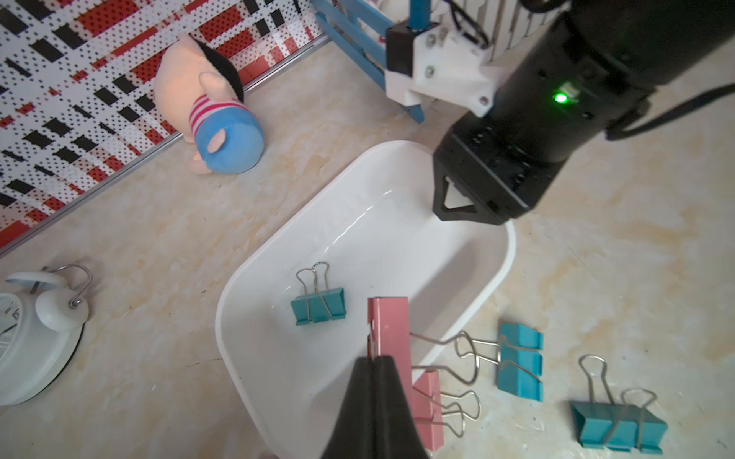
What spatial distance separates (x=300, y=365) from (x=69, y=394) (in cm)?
27.5

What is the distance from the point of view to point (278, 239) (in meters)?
0.24

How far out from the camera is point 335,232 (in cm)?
29.1

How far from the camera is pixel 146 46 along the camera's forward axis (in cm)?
37.4

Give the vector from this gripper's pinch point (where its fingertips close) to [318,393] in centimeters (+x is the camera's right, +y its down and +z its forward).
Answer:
(-4.9, 9.4, 14.4)

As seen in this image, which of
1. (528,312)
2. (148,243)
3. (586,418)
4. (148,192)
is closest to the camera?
(586,418)

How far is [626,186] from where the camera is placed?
0.26 meters

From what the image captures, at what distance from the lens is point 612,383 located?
0.21 metres

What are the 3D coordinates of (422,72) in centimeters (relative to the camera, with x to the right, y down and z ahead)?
(3.6, -10.2, 18.1)

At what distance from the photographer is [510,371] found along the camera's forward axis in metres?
0.21

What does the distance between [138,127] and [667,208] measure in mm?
718

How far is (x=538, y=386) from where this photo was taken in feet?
0.68

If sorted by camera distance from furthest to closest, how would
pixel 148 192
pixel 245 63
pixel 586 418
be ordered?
pixel 245 63 > pixel 148 192 > pixel 586 418

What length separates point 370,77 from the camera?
0.39 m

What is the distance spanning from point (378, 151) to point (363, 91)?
17.4 cm

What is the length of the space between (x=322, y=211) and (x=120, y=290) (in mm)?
292

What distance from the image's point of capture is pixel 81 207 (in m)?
0.40

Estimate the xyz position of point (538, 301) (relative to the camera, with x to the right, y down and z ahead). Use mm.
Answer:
(155, 64, 238)

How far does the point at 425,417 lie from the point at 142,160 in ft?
1.81

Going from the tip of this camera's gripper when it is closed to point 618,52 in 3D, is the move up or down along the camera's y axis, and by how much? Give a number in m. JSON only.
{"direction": "up", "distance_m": 0.117}

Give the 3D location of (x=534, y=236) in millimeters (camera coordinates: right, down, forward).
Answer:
(165, 9, 260)

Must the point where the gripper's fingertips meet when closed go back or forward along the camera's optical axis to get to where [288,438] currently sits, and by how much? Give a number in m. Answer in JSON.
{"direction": "forward", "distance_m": 0.089}

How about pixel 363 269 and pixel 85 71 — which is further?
pixel 85 71

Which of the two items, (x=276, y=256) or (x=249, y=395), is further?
(x=276, y=256)

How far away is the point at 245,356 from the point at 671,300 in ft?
1.19

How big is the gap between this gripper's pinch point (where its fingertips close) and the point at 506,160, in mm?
131
